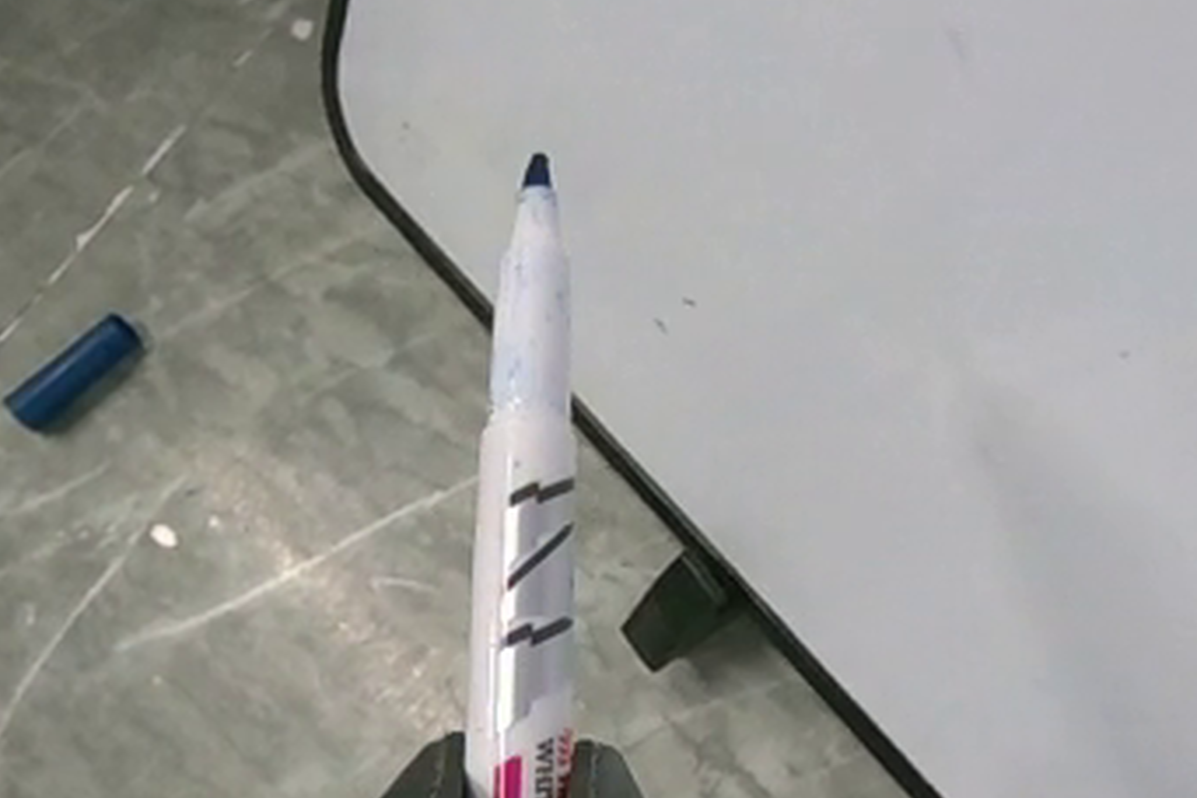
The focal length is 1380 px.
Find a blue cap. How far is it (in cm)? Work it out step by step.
Pixel: (75, 369)
Endpoints: (21, 423), (138, 329)
Apparent span = sqrt((138 - 21)^2 + (423 - 329)^2) = 150 px
Physical span ≈ 4.1 cm
Distance = focal length * physical span / apparent span = 1380 * 4.1 / 150 = 37.7 cm
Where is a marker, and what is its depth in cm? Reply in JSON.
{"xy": [530, 474], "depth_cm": 13.7}
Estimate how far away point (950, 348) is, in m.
0.234
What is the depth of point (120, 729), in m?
0.361
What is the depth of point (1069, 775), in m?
0.243
